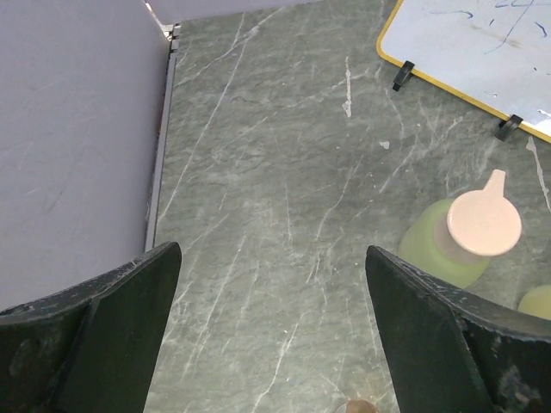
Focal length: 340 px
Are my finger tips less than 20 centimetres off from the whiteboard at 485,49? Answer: Nope.
